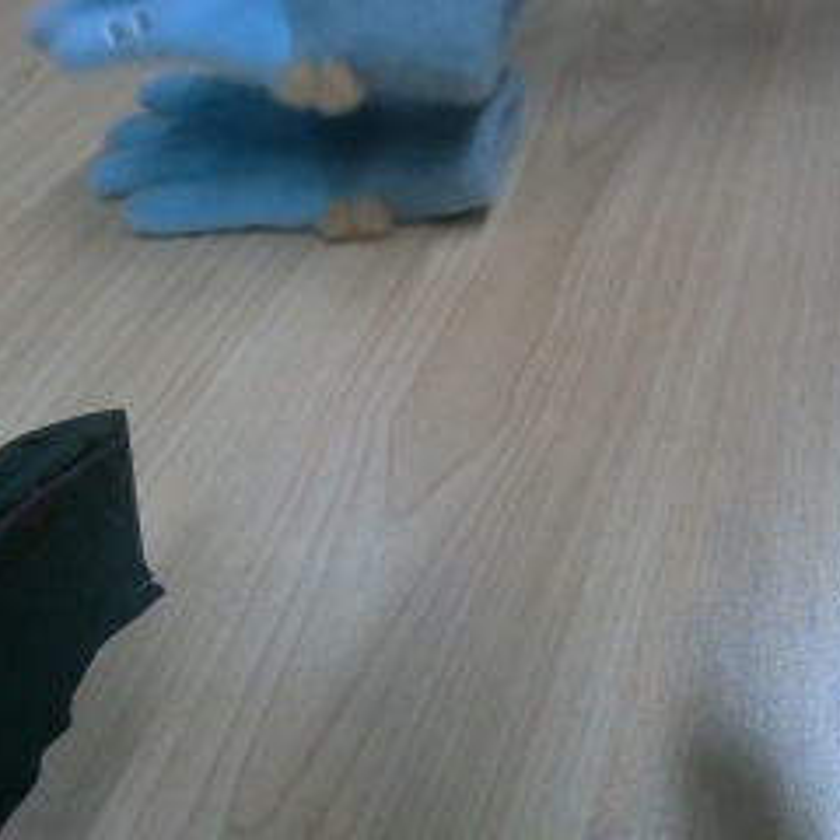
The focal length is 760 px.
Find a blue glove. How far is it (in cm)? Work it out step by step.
Location: (327, 50)
Edges: (54, 57), (502, 57)
Size in the image = 502 - 54 = 448 px
Actual size ~ 10.3 cm
Distance = focal length * actual size / size in the image = 760 * 10.3 / 448 = 17.5 cm
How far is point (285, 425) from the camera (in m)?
0.162
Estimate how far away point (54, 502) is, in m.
0.065
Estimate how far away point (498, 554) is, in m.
0.137
